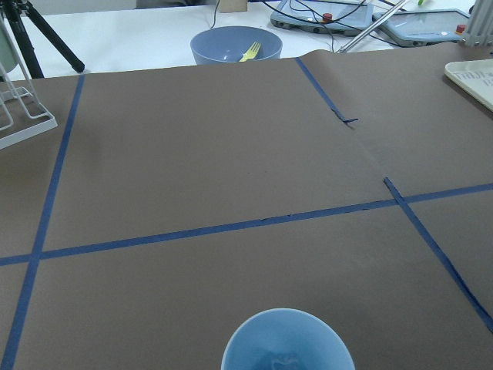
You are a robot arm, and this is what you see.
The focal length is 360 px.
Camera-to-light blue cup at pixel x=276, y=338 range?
24.2 centimetres
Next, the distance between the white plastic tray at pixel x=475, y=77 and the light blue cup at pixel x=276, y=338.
63.8 centimetres
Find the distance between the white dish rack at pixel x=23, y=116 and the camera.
52.6 centimetres
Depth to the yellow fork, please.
82.3 centimetres
